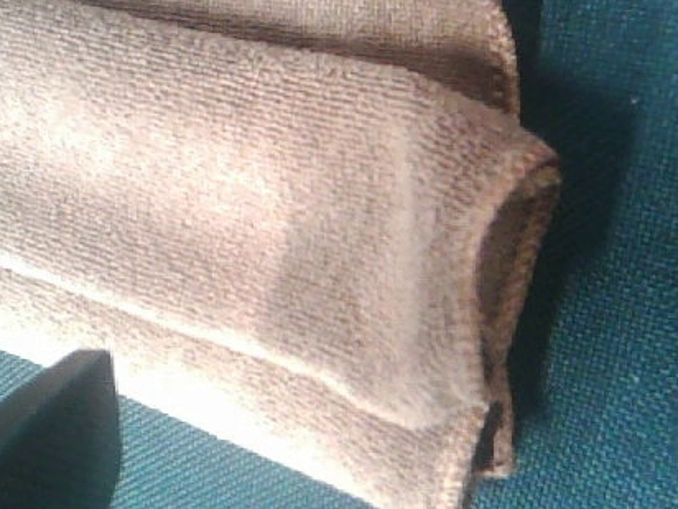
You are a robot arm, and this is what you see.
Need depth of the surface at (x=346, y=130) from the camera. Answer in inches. 5.3 in
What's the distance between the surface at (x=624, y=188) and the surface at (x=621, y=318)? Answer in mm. 25 mm
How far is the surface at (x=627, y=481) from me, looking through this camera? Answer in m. 0.163 m
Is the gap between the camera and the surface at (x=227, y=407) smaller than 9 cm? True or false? false
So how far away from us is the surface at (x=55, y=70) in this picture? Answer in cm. 15.8 cm
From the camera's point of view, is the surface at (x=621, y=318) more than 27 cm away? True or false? false
